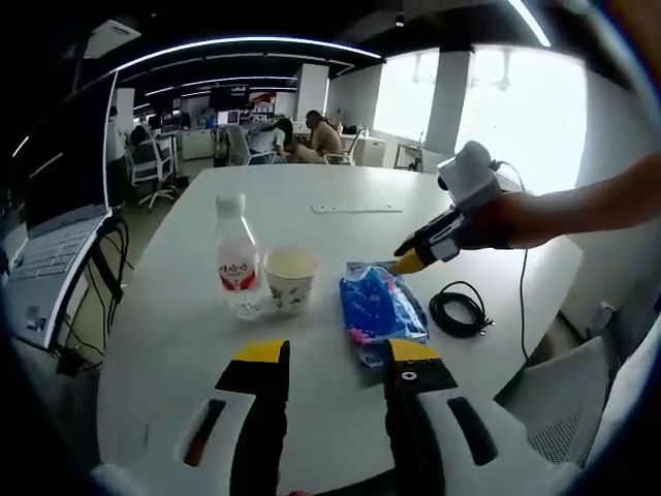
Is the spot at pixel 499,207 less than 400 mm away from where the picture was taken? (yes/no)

Yes

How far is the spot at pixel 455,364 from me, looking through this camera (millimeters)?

Approx. 245 mm

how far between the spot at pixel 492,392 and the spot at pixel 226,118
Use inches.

Approx. 148.9 in

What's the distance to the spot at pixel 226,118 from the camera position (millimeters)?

Approx. 2626 mm

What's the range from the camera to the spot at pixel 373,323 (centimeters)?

Approx. 28.0 cm

